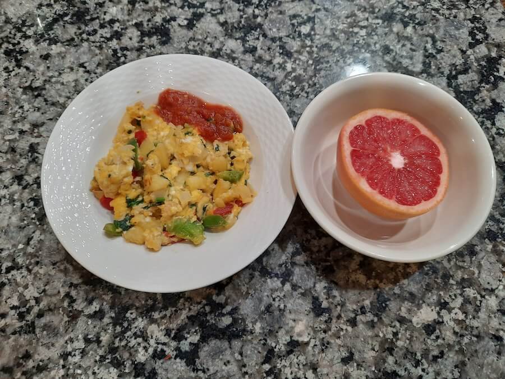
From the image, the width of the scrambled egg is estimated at 14.1 cm.
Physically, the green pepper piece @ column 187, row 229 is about 3.2 cm in length.
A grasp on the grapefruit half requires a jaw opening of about 10.1 cm.
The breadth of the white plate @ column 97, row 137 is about 22.4 cm.
